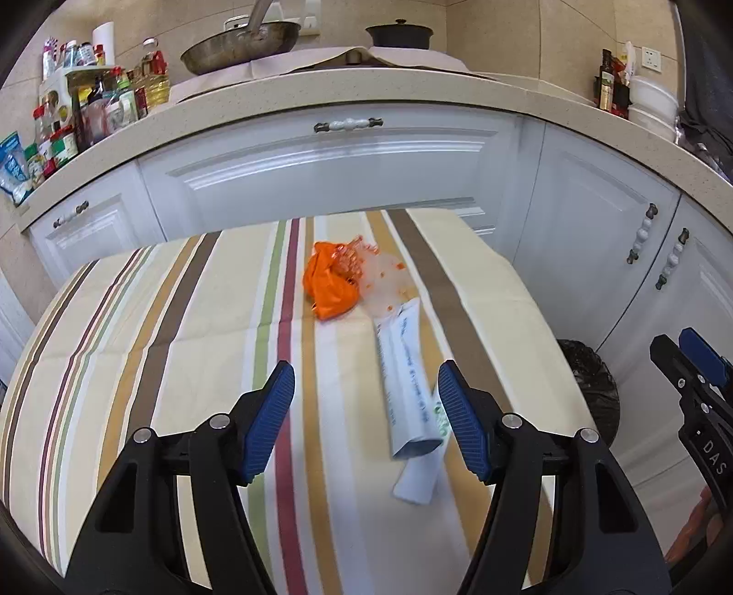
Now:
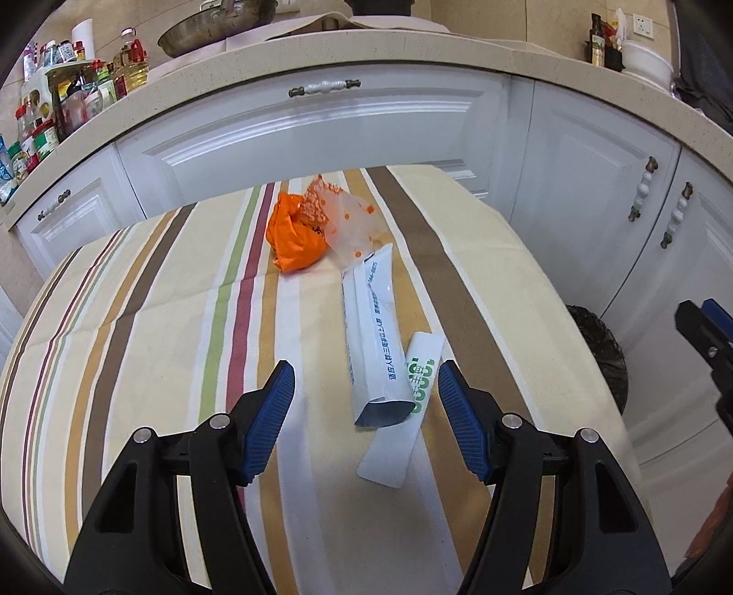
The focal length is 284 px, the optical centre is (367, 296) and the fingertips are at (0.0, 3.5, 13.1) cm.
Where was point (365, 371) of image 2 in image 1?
[405, 416]
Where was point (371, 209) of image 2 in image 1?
[400, 266]
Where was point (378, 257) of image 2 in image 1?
[407, 312]
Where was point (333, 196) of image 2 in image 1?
[371, 256]
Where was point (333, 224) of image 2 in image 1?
[368, 280]
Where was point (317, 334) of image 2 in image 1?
[355, 378]
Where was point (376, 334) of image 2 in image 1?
[411, 384]
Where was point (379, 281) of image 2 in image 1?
[409, 335]
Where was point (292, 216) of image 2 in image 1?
[330, 268]
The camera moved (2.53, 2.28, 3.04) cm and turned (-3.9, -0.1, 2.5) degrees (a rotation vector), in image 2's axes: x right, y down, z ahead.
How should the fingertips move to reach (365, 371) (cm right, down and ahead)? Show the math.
Same point in image 1: (405, 416)
Lens distortion: small
With the camera's turn undone = (405, 416) rotated by (3.9, 0.1, -2.5) degrees = (409, 392)
Parallax in x = 409 - 365 = 44 px
Pixels from centre = 409 - 367 = 42 px
Depth = (focal length * move right - pixels from centre * move ahead) / parallax = (284 * 2.53 - 42 * 3.04) / 44 = (718.52 - 127.68) / 44 = 590.84 / 44 = 13.4 cm
Right of the camera = (x - centre x) * depth / focal length = (365 - 367) * 13.4 / 284 = -0.1 cm
Down from the camera = (y - centre y) * depth / focal length = (371 - 296) * 13.4 / 284 = 3.5 cm
Offset = (right, down, depth) - fingertips = (-0.1, 3.5, 13.4) - (0.0, 3.5, 13.1) = (-0.1, 0.0, 0.3) cm
Between the fingers? yes
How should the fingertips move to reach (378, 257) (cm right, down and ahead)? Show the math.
Same point in image 1: (407, 312)
Lens distortion: small
With the camera's turn undone = (407, 312) rotated by (3.9, 0.1, -2.5) degrees = (408, 291)
Parallax in y = 291 - 257 = 34 px
Pixels from centre = 291 - 296 = -5 px
Depth = (focal length * move down - pixels from centre * move ahead) / parallax = (284 * 2.28 - (-5) * 3.04) / 34 = (647.52 - (-15.2)) / 34 = 662.72 / 34 = 19.5 cm
Right of the camera = (x - centre x) * depth / focal length = (378 - 367) * 19.5 / 284 = 0.8 cm
Down from the camera = (y - centre y) * depth / focal length = (257 - 296) * 19.5 / 284 = -2.7 cm
Offset = (right, down, depth) - fingertips = (0.8, -2.7, 19.5) - (0.0, 3.5, 13.1) = (0.8, -6.2, 6.4) cm
Between the fingers? no
